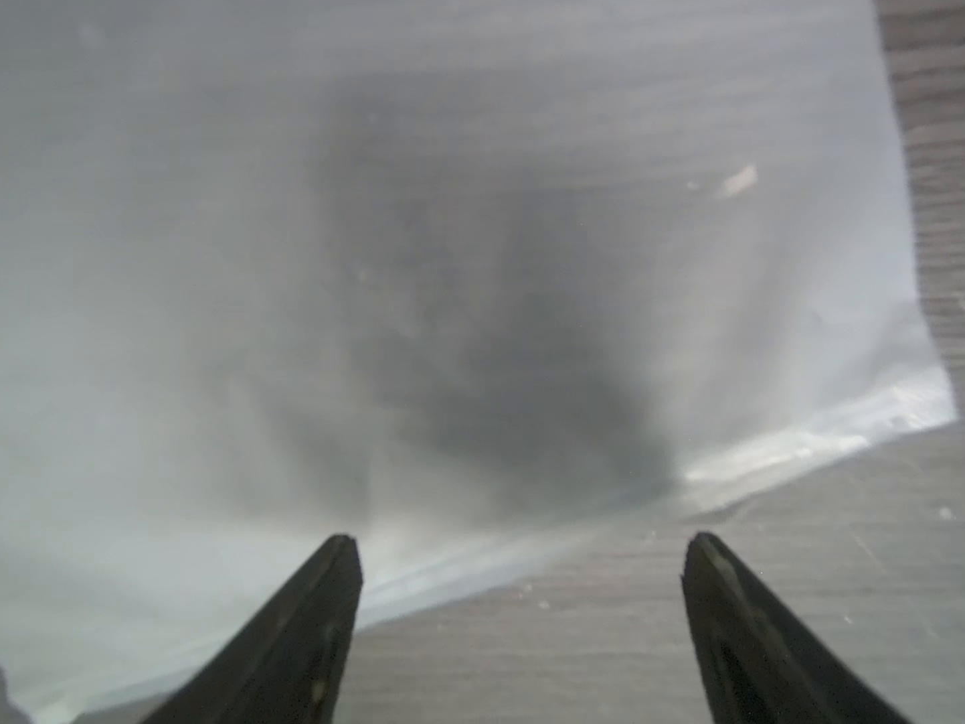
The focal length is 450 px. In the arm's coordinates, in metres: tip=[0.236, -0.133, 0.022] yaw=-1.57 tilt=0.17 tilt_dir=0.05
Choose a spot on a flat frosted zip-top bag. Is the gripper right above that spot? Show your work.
Flat frosted zip-top bag: at (276, 269)
Spot straight below the gripper: (514, 522)
Gap right in the picture ≈ -0.046 m
Gap up in the picture ≈ 0.057 m
Picture right, in the arm's axes = (cos(yaw), sin(yaw)) = (cos(-1.57), sin(-1.57)) = (0.001, -1.000)
Picture up, in the arm's axes = (-sin(yaw), cos(yaw)) = (1.000, 0.001)
Move = gap right × picture right + gap up × picture up = -0.046 × (0.001, -1.000) + 0.057 × (1.000, 0.001) = (0.057, 0.046) m
New position = tip + move = (0.236, -0.133) + (0.057, 0.046) = (0.293, -0.087) m
Length of the move = √(0.057² + 0.046²) = 0.073 m
Lined up (within 0.02 m)? 0.073 ≥ 0.02, so no
